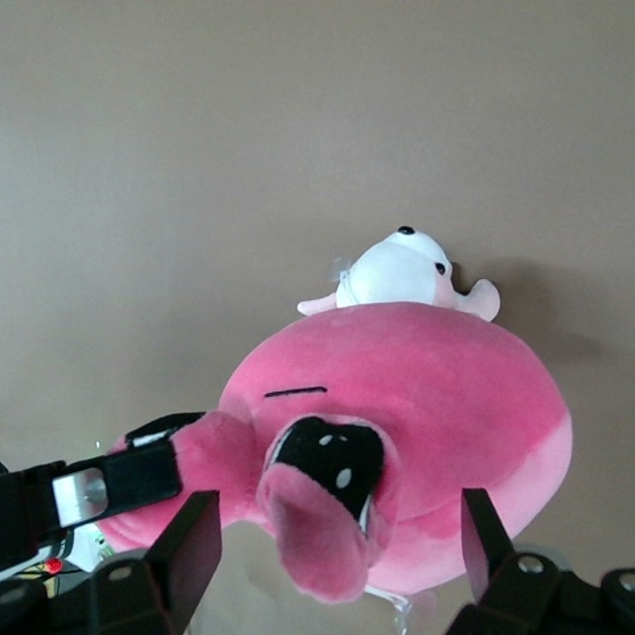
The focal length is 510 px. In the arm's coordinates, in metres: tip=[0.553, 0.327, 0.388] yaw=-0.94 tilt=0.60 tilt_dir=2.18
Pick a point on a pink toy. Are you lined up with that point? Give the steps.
Pink toy: pixel (348, 433)
Where the gripper would land if it went straight down: (359, 493)
Offset right in the picture ≈ -0.012 m
Offset up in the picture ≈ 0.016 m
Picture right, in the arm's axes = (cos(yaw), sin(yaw)) = (cos(-0.94), sin(-0.94)) = (0.590, -0.808)
Picture up, in the arm's axes = (-sin(yaw), cos(yaw)) = (0.808, 0.590)
Move = offset right × picture right + offset up × picture up = -0.012 × (0.590, -0.808) + 0.016 × (0.808, 0.590) = (0.006, 0.019) m
Target = tip + move = (0.553, 0.327) + (0.006, 0.019) = (0.559, 0.346) m
Distance to move = √(0.006² + 0.019²) = 0.01992 m
Lined up (within 0.02 m)? 0.01992 < 0.02, so yes
